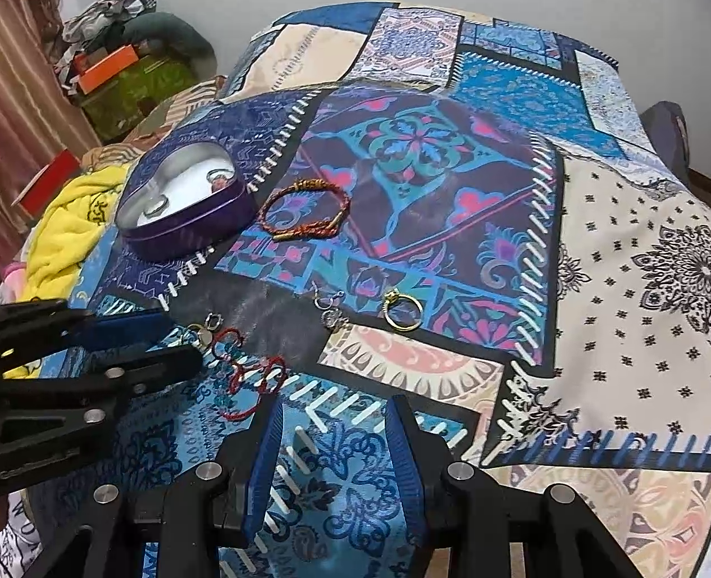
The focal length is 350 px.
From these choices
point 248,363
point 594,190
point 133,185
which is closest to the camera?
point 248,363

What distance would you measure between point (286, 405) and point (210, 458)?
43 millimetres

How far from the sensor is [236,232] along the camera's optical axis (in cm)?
21.9

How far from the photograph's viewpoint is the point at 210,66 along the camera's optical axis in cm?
139.4

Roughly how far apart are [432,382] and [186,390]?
11.9 cm

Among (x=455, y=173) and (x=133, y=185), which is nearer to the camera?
(x=455, y=173)

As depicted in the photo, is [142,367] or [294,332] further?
[294,332]

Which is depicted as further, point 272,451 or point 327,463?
point 327,463

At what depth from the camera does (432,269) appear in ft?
0.628

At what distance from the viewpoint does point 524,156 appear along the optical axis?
0.692ft

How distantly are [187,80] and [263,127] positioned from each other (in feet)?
5.333

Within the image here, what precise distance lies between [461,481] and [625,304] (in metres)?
0.157

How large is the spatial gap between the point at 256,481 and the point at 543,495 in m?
0.072

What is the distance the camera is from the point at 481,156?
0.214 m

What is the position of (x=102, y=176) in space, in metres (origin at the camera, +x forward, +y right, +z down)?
(0.438, -0.409, -0.199)

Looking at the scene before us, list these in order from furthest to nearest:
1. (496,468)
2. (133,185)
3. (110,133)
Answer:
(110,133) > (133,185) > (496,468)

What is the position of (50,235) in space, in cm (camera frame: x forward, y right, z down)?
(38.1, -46.9, -9.9)

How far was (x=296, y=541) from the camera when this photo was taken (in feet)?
0.359

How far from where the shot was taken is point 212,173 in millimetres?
224

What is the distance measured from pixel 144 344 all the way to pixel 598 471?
229 mm

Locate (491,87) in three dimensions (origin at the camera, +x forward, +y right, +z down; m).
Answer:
(0.445, 0.215, -0.316)

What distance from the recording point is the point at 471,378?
0.149 m

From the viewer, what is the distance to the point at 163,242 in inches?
7.87
